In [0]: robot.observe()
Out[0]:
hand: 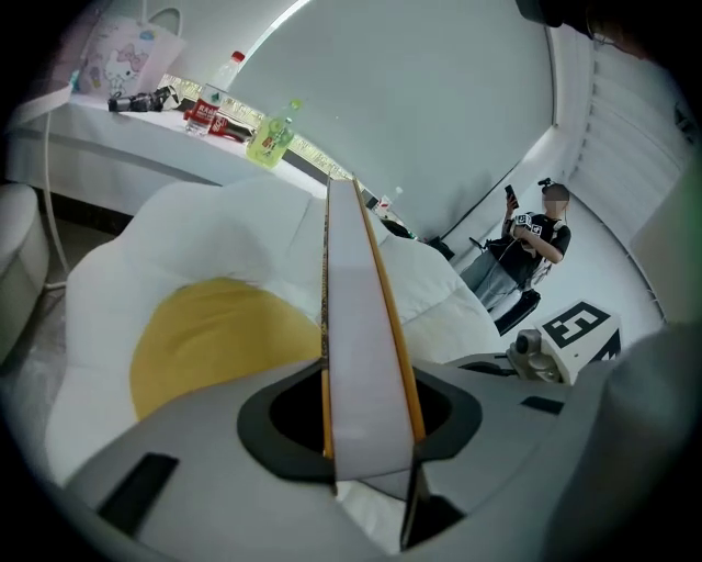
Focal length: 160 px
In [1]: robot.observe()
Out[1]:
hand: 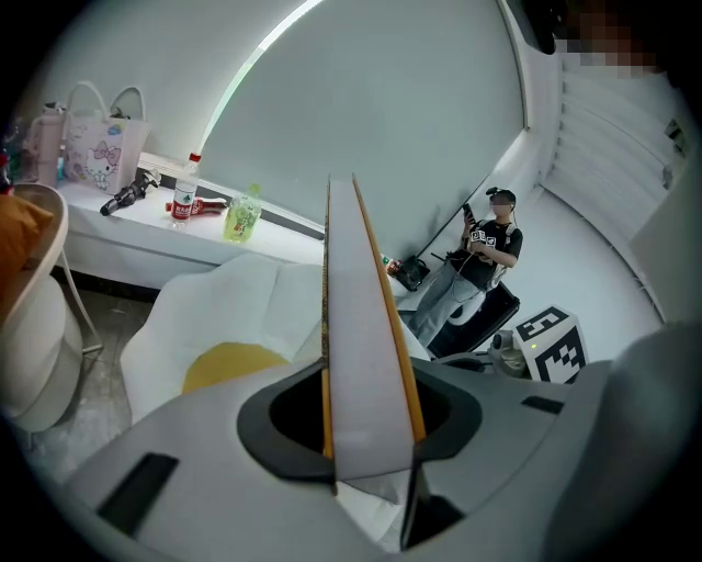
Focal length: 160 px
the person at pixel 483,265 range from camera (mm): 957
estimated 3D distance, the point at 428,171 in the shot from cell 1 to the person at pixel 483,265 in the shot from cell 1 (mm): 711
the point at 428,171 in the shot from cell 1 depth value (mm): 852
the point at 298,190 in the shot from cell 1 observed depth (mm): 624
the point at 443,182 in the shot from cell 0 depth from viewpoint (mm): 869
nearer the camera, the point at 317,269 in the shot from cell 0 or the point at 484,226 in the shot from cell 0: point at 317,269 in the shot from cell 0
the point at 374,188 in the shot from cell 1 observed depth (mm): 787
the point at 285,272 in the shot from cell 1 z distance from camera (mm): 528
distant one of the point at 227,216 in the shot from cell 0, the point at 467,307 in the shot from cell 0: point at 467,307 in the shot from cell 0
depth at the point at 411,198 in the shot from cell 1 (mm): 955
